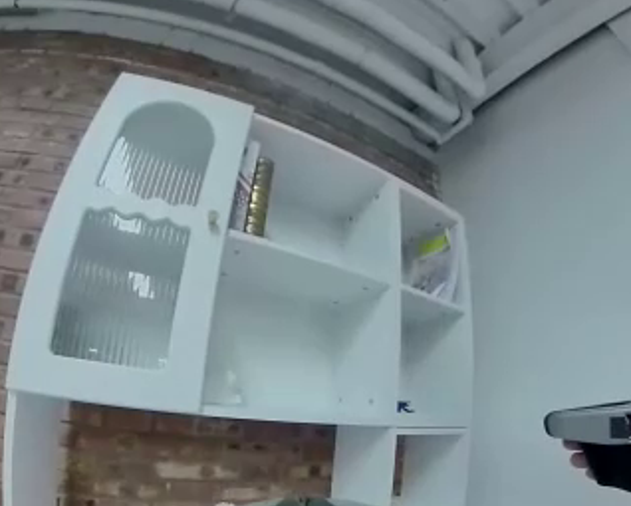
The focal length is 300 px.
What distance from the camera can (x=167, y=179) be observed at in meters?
0.53

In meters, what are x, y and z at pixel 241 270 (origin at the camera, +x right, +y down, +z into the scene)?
(-0.171, 0.037, 0.688)

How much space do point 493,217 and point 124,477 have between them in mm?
1617

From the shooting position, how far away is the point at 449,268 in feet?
2.82

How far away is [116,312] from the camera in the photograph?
40.3 centimetres

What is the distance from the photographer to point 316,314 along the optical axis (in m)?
0.84

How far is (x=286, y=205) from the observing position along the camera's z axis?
94.6 centimetres

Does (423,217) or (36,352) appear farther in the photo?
(423,217)

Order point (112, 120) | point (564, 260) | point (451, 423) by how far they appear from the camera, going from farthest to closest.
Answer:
1. point (564, 260)
2. point (451, 423)
3. point (112, 120)

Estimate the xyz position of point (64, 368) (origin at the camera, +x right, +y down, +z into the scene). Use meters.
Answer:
(-0.364, 0.139, 0.328)

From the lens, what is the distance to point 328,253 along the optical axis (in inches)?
37.37

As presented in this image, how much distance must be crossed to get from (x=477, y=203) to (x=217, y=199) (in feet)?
4.07

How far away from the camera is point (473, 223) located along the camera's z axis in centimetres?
134.9

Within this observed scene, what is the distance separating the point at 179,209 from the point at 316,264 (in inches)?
11.28

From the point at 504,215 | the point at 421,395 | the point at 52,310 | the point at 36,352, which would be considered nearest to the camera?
the point at 36,352

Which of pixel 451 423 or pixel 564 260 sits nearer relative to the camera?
pixel 451 423

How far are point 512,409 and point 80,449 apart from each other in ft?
4.41

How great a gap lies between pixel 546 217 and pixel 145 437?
1516 mm

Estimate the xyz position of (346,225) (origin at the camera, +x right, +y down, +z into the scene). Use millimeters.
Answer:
(99, -91, 1006)

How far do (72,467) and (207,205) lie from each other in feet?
2.24

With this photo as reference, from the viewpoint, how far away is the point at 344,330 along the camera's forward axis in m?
0.81

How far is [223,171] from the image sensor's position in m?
0.58

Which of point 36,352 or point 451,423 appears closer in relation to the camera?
point 36,352
